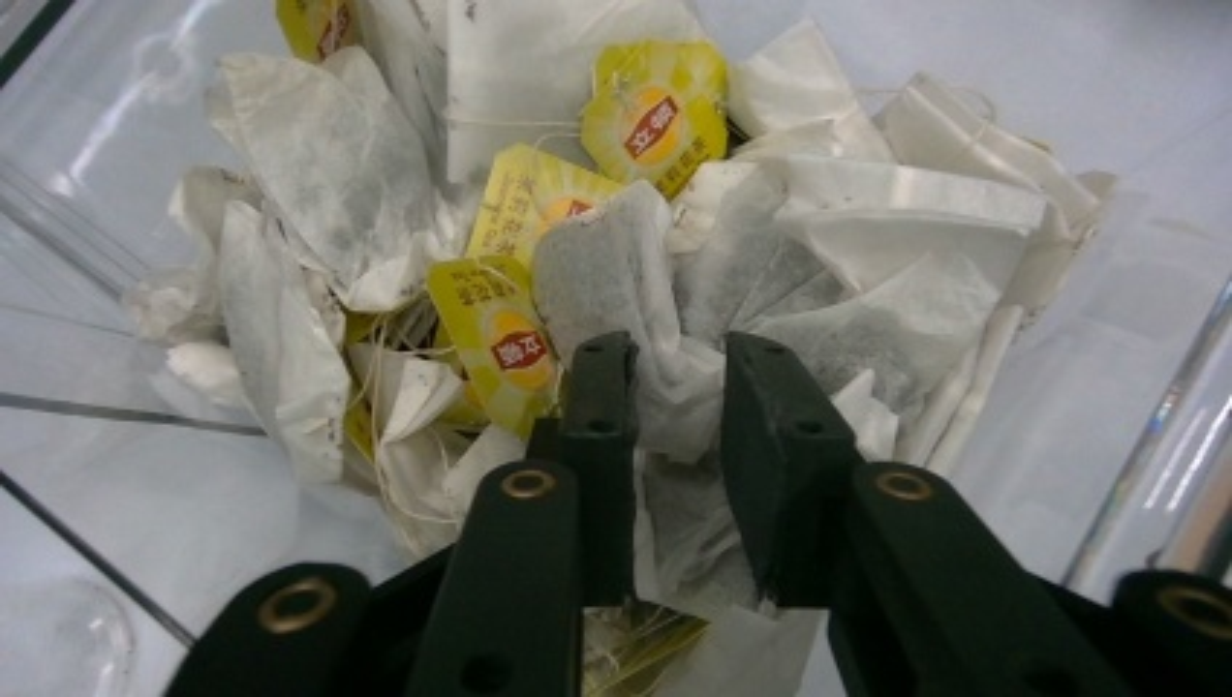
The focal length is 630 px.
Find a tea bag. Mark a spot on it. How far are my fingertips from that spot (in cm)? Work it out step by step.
Where the fingertips would meet: at (670, 390), depth: about 11.4 cm
Tea bag: at (600, 257), depth: about 9.7 cm
Ahead = object depth - fingertip depth = 9.7 - 11.4 = -1.7 cm
Right of the fingertips: about -1.2 cm
Down from the fingertips: about -2.2 cm
Straight-line distance = sqrt(ahead^2 + right^2 + down^2) = sqrt((-1.7)^2 + (-1.2)^2 + (-2.2)^2) = 3.0 cm
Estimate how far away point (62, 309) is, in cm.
19.9
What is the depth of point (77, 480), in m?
0.187
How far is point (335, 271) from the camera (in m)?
0.120
